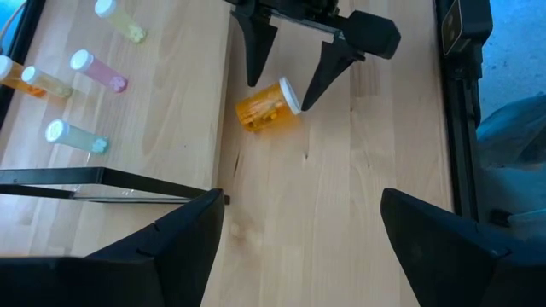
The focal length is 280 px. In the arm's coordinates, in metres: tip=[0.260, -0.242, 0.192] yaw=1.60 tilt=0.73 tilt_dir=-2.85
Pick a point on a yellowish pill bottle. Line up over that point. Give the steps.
Yellowish pill bottle: pixel (271, 106)
Spot straight below the gripper: (328, 237)
Offset right in the picture ≈ -0.052 m
Offset up in the picture ≈ 0.142 m
Picture right, in the arm's axes = (cos(yaw), sin(yaw)) = (cos(1.60), sin(1.60)) = (-0.029, 1.000)
Picture up, in the arm's axes = (-sin(yaw), cos(yaw)) = (-1.000, -0.029)
Move = offset right × picture right + offset up × picture up = -0.052 × (-0.029, 1.000) + 0.142 × (-1.000, -0.029) = (-0.140, -0.056) m
Target = tip + move = (0.260, -0.242) + (-0.140, -0.056) = (0.120, -0.298) m
Distance to move = √((-0.140)² + (-0.056)²) = 0.151 m
Lined up before moving (within 0.02 m)? 0.151 ≥ 0.02, so no
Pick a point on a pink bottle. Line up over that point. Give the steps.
Pink bottle: pixel (86, 64)
Spot straight below the gripper: (328, 237)
Offset right in the picture ≈ -0.262 m
Offset up in the picture ≈ 0.194 m
Picture right, in the arm's axes = (cos(yaw), sin(yaw)) = (cos(1.60), sin(1.60)) = (-0.029, 1.000)
Picture up, in the arm's axes = (-sin(yaw), cos(yaw)) = (-1.000, -0.029)
Move = offset right × picture right + offset up × picture up = -0.262 × (-0.029, 1.000) + 0.194 × (-1.000, -0.029) = (-0.186, -0.268) m
Target = tip + move = (0.260, -0.242) + (-0.186, -0.268) = (0.074, -0.510) m
Distance to move = √((-0.186)² + (-0.268)²) = 0.326 m
Lined up before moving (within 0.02 m)? 0.326 ≥ 0.02, so no
